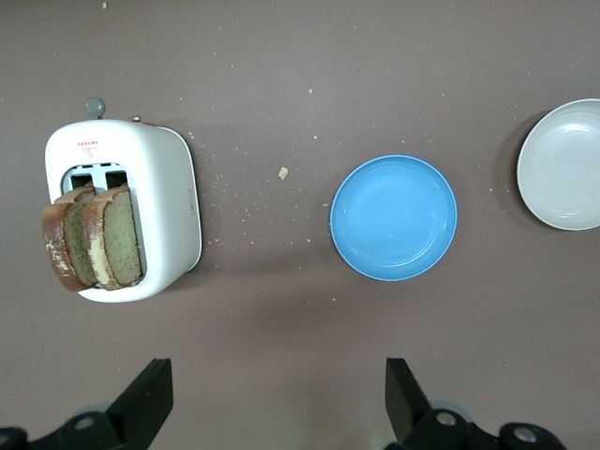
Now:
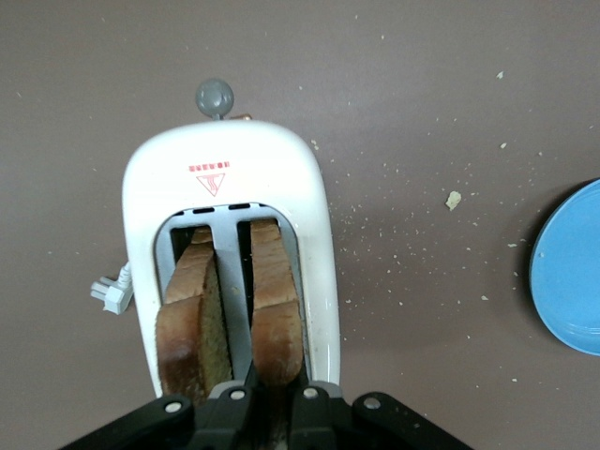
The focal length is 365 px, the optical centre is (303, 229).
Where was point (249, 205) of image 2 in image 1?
[110, 164]
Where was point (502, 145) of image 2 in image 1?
[315, 137]
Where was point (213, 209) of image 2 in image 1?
[92, 166]
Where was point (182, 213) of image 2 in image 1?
[76, 167]
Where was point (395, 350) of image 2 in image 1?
[250, 275]
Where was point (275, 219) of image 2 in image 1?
[124, 172]
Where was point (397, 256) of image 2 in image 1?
[248, 210]
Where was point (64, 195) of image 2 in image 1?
[31, 165]
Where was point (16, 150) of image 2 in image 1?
[0, 135]
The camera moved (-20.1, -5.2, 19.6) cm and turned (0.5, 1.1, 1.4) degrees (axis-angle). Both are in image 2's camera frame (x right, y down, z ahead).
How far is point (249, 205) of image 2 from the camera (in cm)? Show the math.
Match in image 1: (110, 164)
Lens distortion: small
With the camera's turn undone = (110, 164) rotated by (-0.5, -1.1, -1.4) degrees = (100, 171)
Parallax in x = 100 − 249 = -149 px
Pixels from centre = 100 − 303 = -203 px
Depth = (focal length × move right − pixels from centre × move ahead) ÷ parallax = (365 × (-20.1) − (-203) × 19.6) ÷ (-149) = (-7336.5 − (-3978.8)) ÷ (-149) = -3357.7 ÷ (-149) = 22.5 cm
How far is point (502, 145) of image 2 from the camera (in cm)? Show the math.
Match in image 1: (315, 137)
Lens distortion: small
With the camera's turn undone = (315, 137) rotated by (-0.5, -1.1, -1.4) degrees = (306, 140)
Parallax in x = 306 − 502 = -196 px
Pixels from centre = 306 − 303 = 3 px
Depth = (focal length × move right − pixels from centre × move ahead) ÷ parallax = (365 × (-20.1) − 3 × 19.6) ÷ (-196) = (-7336.5 − 58.8) ÷ (-196) = -7395.3 ÷ (-196) = 37.7 cm
